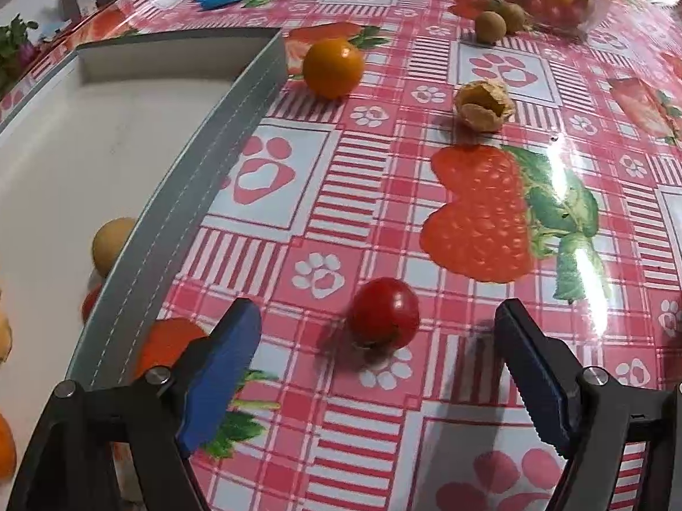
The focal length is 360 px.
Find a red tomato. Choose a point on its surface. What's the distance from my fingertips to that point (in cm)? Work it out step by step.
Where the fingertips would meet: at (377, 300), depth ≈ 13.1 cm
Red tomato: at (385, 313), depth ≈ 10.1 cm
Forward = object depth - fingertip depth = 10.1 - 13.1 = -3.0 cm
Right of the fingertips ≈ 0.2 cm
Down from the fingertips ≈ -0.4 cm
Distance = √(forward² + right² + down²) = √((-3.0)² + 0.2² + (-0.4)²) = 3.0 cm
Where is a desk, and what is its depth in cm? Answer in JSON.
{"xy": [636, 171], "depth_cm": 16.8}
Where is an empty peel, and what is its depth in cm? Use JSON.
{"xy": [482, 105], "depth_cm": 16.6}
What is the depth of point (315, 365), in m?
0.110
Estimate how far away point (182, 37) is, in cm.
19.3
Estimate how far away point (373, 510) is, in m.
0.080
